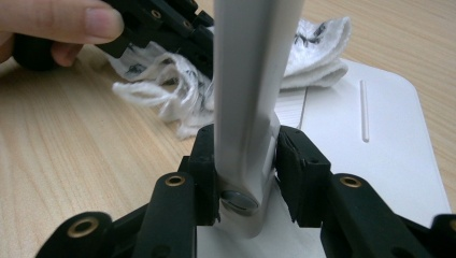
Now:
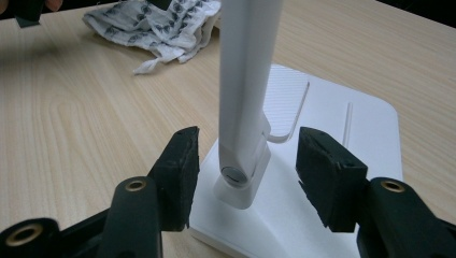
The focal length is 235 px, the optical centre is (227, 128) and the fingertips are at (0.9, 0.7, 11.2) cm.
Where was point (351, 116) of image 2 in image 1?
[367, 98]
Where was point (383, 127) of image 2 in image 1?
[406, 109]
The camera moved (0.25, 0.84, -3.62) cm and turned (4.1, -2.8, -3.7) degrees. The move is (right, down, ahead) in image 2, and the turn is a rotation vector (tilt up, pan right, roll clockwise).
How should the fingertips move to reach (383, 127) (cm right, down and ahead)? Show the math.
In image 1: (406, 109)
Lens distortion: small
With the camera's turn undone = (406, 109) rotated by (-4.1, 2.8, 3.7) degrees = (425, 138)
Parallax in x = 425 - 383 = 42 px
Pixels from centre = 425 - 227 = 198 px
Depth = (focal length * move right - pixels from centre * move ahead) / parallax = (235 * 0.25 - 198 * (-3.62)) / 42 = (58.75 - (-716.76)) / 42 = 775.51 / 42 = 18.5 cm
Right of the camera = (x - centre x) * depth / focal length = (383 - 227) * 18.5 / 235 = 12.3 cm
Down from the camera = (y - centre y) * depth / focal length = (127 - 128) * 18.5 / 235 = -0.1 cm
From the fingertips = (right, down, depth) - fingertips = (12.3, -0.1, 18.5) - (0.9, 0.7, 11.2) = (11.4, -0.8, 7.3) cm
Would closing now pinch that exact spot? no
